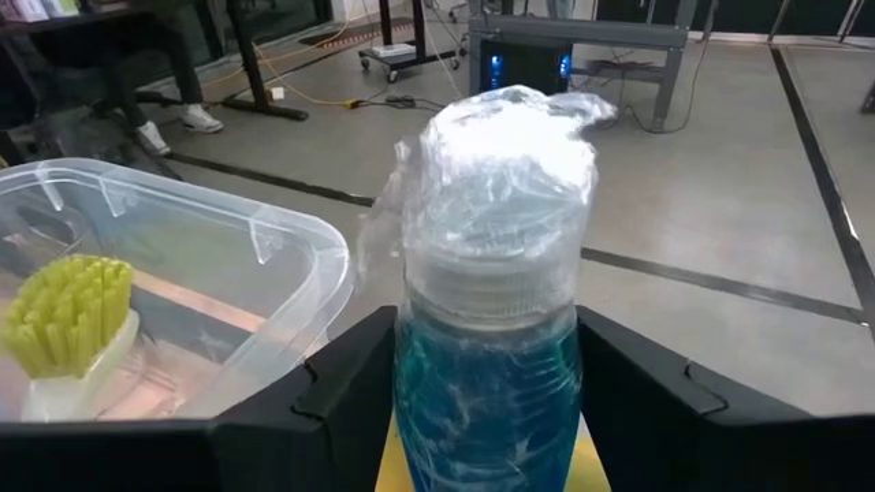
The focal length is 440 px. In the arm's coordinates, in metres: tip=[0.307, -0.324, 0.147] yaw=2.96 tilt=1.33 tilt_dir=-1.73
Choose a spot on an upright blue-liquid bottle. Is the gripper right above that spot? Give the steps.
Upright blue-liquid bottle: pixel (486, 409)
Where the gripper would land: (489, 321)
Error right in the image ≈ -0.002 m
Error up in the image ≈ -0.027 m
Image right, in the arm's axes = (cos(yaw), sin(yaw)) = (cos(2.96), sin(2.96)) = (-0.984, 0.181)
Image up, in the arm's axes = (-sin(yaw), cos(yaw)) = (-0.181, -0.984)
Move = error right · image right + error up · image up = -0.002 · (-0.984, 0.181) + (-0.027) · (-0.181, -0.984) = (0.007, 0.026) m
New position = tip + move = (0.307, -0.324) + (0.007, 0.026) = (0.314, -0.298) m
Distance to move = √(0.007² + 0.026²) = 0.027 m
Lined up (within 0.02 m)? 0.027 ≥ 0.02, so no
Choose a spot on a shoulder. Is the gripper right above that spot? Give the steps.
Shoulder: pixel (438, 369)
Where the gripper would land: (489, 321)
Error right in the image ≈ -0.011 m
Error up in the image ≈ -0.022 m
Image right, in the arm's axes = (cos(yaw), sin(yaw)) = (cos(2.96), sin(2.96)) = (-0.984, 0.181)
Image up, in the arm's axes = (-sin(yaw), cos(yaw)) = (-0.181, -0.984)
Move = error right · image right + error up · image up = -0.011 · (-0.984, 0.181) + (-0.022) · (-0.181, -0.984) = (0.015, 0.020) m
New position = tip + move = (0.307, -0.324) + (0.015, 0.020) = (0.322, -0.304) m
Distance to move = √(0.015² + 0.020²) = 0.025 m
Lined up (within 0.02 m)? 0.025 ≥ 0.02, so no
